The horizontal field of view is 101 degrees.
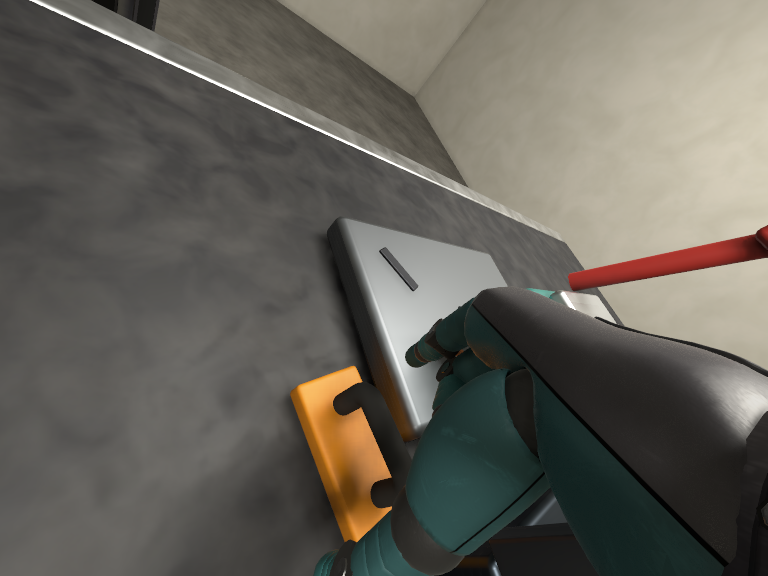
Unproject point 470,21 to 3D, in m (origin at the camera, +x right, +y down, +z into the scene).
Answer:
(1.079, -3.326, 3.979)

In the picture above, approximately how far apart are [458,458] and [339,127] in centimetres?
47.9

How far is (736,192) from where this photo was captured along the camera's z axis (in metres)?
2.260

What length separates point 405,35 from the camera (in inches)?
152.43

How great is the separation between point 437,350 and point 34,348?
0.186 m

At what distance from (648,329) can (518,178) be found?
6.119ft

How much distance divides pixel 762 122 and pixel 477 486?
3.539 metres

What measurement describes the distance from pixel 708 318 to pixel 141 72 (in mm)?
3318

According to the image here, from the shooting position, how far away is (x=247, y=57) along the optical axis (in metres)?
2.209

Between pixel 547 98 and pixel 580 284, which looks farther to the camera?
pixel 547 98

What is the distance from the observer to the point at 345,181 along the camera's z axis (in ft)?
1.278

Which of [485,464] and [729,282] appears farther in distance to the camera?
[729,282]

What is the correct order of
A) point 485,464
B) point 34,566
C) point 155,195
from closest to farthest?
point 485,464 < point 34,566 < point 155,195

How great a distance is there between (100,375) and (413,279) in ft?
0.764

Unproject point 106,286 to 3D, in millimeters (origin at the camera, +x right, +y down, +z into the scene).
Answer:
(-150, -1, 173)

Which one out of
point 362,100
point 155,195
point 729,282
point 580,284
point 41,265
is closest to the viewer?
point 41,265

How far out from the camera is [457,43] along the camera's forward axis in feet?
13.482

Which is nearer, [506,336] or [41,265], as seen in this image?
[506,336]

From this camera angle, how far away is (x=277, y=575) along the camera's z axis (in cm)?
15.3

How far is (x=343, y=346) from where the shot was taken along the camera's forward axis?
0.251 meters

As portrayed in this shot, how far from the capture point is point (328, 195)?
0.351 m

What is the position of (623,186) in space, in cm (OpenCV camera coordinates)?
(206.0, -87.3, 274.2)

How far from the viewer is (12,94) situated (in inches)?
7.74
